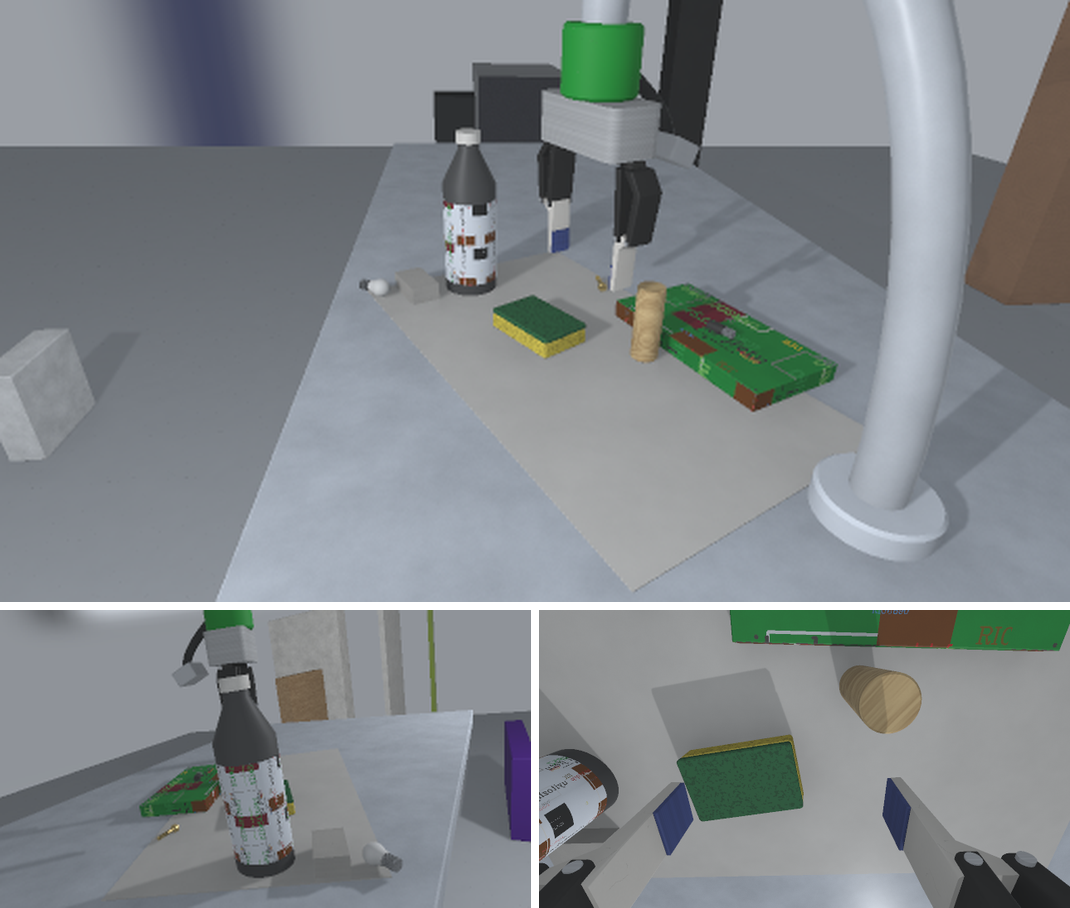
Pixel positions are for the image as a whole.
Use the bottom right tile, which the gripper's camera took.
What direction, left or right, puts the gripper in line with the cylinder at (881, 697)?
Right.
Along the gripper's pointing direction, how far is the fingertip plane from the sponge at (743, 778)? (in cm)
6.9 cm along the approach axis.
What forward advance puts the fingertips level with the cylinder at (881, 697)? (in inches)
Approx. 0.4 in.
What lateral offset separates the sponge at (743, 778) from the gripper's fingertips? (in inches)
1.6 in left to line up with the sponge at (743, 778).
